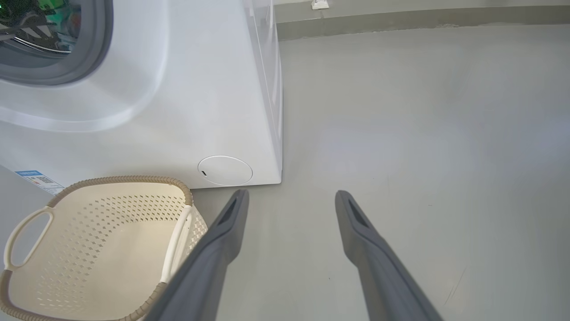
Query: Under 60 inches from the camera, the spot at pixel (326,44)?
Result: yes
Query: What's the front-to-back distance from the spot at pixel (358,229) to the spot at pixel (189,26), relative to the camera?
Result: 6.0 inches
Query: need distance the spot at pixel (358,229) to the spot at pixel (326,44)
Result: 35.5 inches
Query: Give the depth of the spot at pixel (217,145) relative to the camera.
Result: 15.1 inches
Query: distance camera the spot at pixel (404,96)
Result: 24.6 inches
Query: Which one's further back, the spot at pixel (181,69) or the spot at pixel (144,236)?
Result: the spot at pixel (144,236)
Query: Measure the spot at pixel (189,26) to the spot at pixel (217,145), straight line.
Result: 7.6 inches
